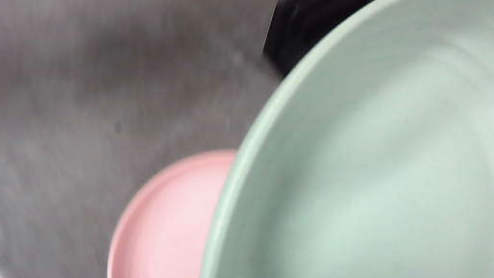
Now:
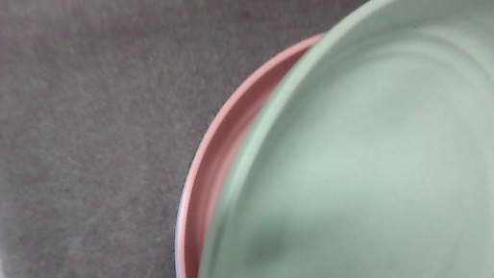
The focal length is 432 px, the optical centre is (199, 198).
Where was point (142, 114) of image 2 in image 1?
[88, 242]
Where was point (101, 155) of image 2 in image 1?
[72, 271]
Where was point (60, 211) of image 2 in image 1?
out of view
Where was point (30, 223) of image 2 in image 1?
out of view
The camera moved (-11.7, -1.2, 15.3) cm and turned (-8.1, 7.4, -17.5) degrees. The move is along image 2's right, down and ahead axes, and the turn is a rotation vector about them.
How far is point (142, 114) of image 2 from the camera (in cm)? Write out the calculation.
In image 1: (88, 242)
Lens distortion: small
With the camera's turn undone = (88, 242) rotated by (8.1, -7.4, 17.5) degrees = (28, 136)
Shift in x = 28 - 142 = -114 px
Pixels from centre = 28 - 199 = -171 px
Depth = (focal length × move right - pixels from centre × move ahead) / shift = (432 × (-11.7) - (-171) × 15.3) / (-114) = (-5054.4 - (-2616.3)) / (-114) = -2438.1 / (-114) = 21.4 cm
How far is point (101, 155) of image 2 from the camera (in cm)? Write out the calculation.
In image 1: (72, 271)
Lens distortion: small
With the camera's turn undone = (72, 271) rotated by (8.1, -7.4, 17.5) degrees = (3, 160)
Shift in x = 3 - 101 = -98 px
Pixels from centre = 3 - 199 = -196 px
Depth = (focal length × move right - pixels from centre × move ahead) / shift = (432 × (-11.7) - (-196) × 15.3) / (-98) = (-5054.4 - (-2998.8)) / (-98) = -2055.6 / (-98) = 21.0 cm
